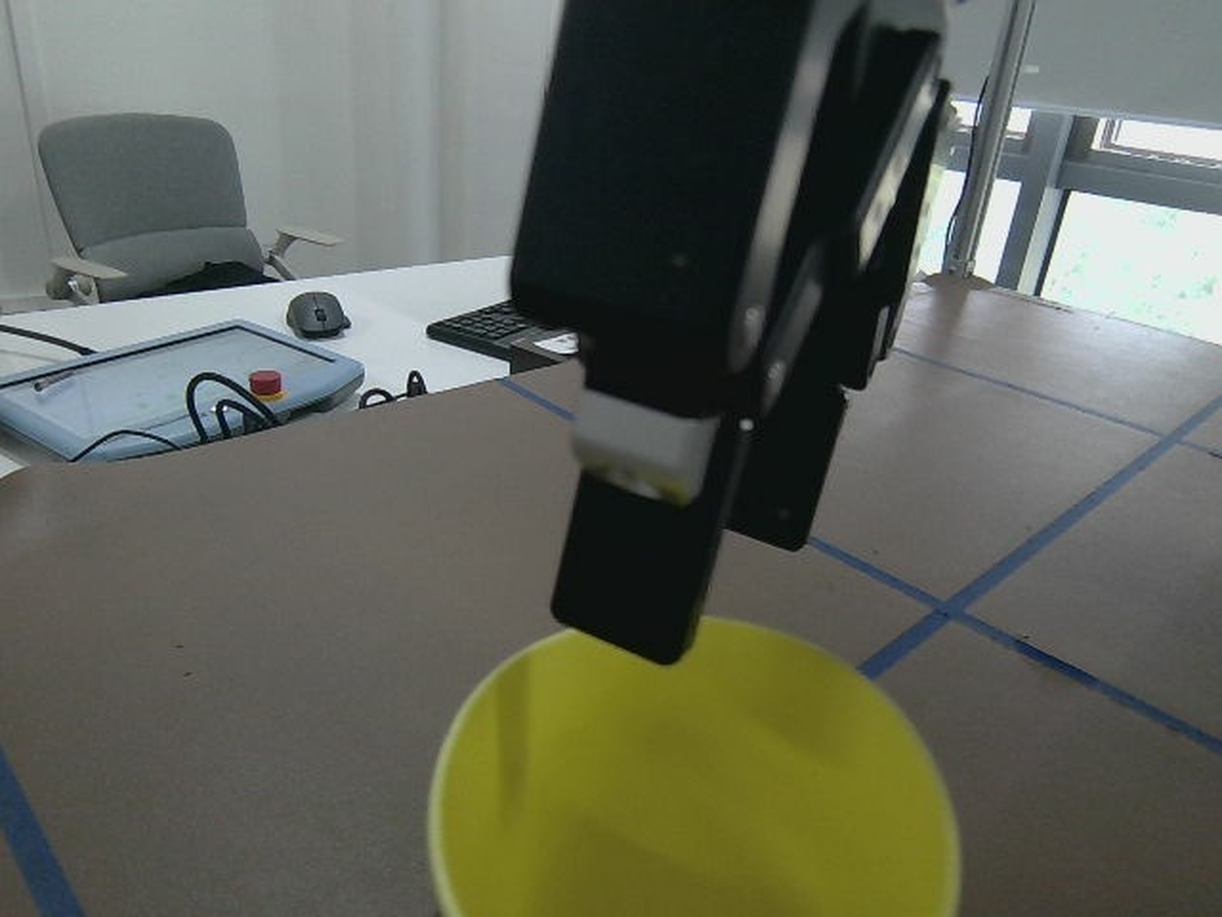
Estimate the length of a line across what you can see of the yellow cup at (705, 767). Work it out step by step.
True size ≈ 7.8 cm
Opposite edges: (436, 767), (934, 767)
Apparent size = 934 − 436 = 498 px
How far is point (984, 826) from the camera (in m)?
0.342
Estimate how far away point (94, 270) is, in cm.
176.0
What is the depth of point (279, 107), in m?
2.434
